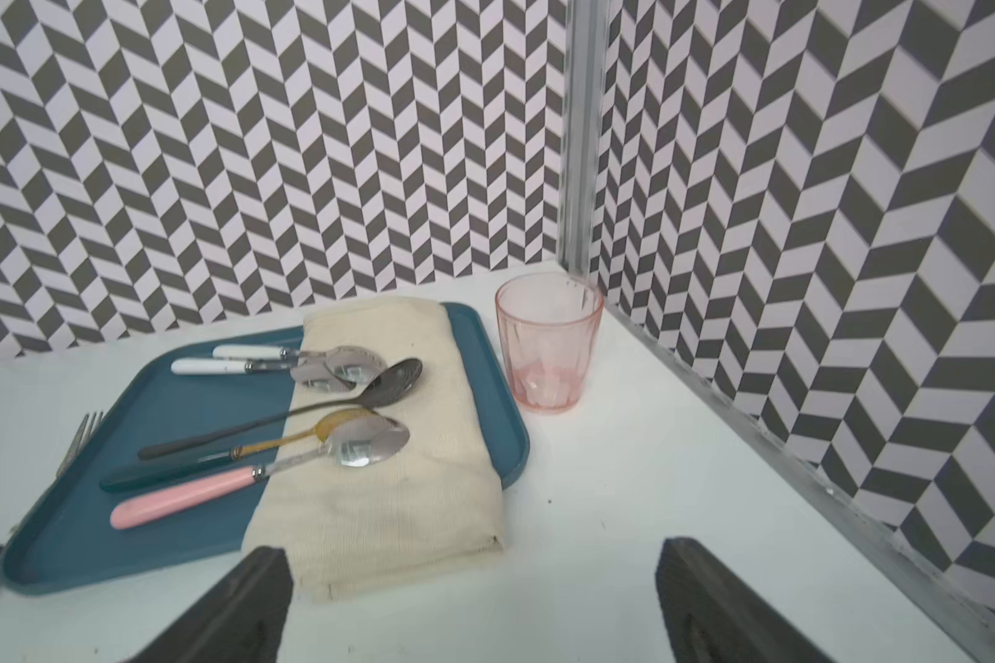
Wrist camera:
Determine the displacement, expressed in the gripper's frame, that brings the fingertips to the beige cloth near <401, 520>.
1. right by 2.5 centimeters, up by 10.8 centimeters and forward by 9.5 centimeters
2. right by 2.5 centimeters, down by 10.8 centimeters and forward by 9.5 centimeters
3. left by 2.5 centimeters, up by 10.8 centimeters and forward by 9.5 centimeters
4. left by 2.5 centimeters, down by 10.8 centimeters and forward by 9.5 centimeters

4.

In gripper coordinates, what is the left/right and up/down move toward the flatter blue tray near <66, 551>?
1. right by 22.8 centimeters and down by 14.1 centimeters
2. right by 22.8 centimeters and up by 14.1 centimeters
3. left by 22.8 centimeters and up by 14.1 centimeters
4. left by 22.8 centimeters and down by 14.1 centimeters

4.

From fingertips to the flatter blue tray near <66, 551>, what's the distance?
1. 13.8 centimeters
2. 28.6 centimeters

2.

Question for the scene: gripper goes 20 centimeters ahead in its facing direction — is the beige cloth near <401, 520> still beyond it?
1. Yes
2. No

2.

